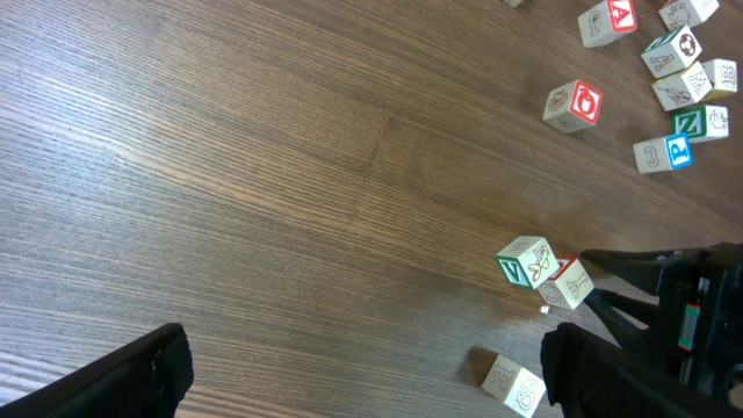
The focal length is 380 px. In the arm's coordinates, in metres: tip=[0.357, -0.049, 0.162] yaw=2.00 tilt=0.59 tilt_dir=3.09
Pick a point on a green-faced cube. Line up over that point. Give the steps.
Green-faced cube: at (527, 261)
Going straight down, the gripper lands at: (294, 273)
Gap right in the picture ≈ 0.170 m
Gap up in the picture ≈ 0.009 m
Picture right, in the arm's axes = (cos(yaw), sin(yaw)) = (cos(2.00), sin(2.00)) = (-0.416, 0.909)
Picture up, in the arm's axes = (-sin(yaw), cos(yaw)) = (-0.909, -0.416)
Move = gap right · picture right + gap up · picture up = 0.170 · (-0.416, 0.909) + 0.009 · (-0.909, -0.416) = (-0.079, 0.151) m
Target = tip + move = (0.357, -0.049) + (-0.079, 0.151) = (0.278, 0.102) m
Distance to move = √((-0.079)² + 0.151²) = 0.170 m
Lined up already (within 0.02 m)? 0.170 ≥ 0.02, so no
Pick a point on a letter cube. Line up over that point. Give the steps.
Letter cube: at (671, 52)
Going straight down, the gripper lands at: (294, 273)
Gap right in the picture ≈ 0.337 m
Gap up in the picture ≈ 0.201 m
Picture right, in the arm's axes = (cos(yaw), sin(yaw)) = (cos(2.00), sin(2.00)) = (-0.416, 0.909)
Picture up, in the arm's axes = (-sin(yaw), cos(yaw)) = (-0.909, -0.416)
Move = gap right · picture right + gap up · picture up = 0.337 · (-0.416, 0.909) + 0.201 · (-0.909, -0.416) = (-0.323, 0.223) m
Target = tip + move = (0.357, -0.049) + (-0.323, 0.223) = (0.034, 0.174) m
Distance to move = √((-0.323)² + 0.223²) = 0.393 m
Lined up already (within 0.02 m)? 0.393 ≥ 0.02, so no
